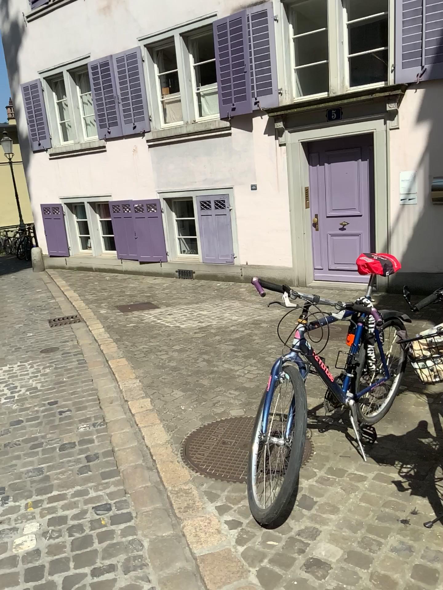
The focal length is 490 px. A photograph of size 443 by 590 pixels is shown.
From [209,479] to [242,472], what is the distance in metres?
0.16

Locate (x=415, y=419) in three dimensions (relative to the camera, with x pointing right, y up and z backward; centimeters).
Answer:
(114, -75, -291)

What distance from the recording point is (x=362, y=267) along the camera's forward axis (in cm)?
262

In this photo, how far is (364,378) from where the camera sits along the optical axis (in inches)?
99.8

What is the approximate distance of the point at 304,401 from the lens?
7.25 ft

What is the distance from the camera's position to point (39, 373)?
13.8 feet

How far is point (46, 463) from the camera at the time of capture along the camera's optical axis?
8.97 feet

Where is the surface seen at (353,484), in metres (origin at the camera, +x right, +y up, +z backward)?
(0.61, -0.89, -2.30)

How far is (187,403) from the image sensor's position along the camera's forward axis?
3334 millimetres

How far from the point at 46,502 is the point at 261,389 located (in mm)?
1621

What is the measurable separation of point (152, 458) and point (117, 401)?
3.08ft

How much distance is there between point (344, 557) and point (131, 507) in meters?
0.99

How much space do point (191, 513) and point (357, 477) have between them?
2.67 feet

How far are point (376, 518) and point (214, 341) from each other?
2.72 meters

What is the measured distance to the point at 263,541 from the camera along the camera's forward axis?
193cm

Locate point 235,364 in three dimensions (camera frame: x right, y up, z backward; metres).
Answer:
(0.11, -0.58, -4.00)

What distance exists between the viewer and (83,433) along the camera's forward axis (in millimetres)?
3064

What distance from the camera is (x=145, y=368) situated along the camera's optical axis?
4055mm
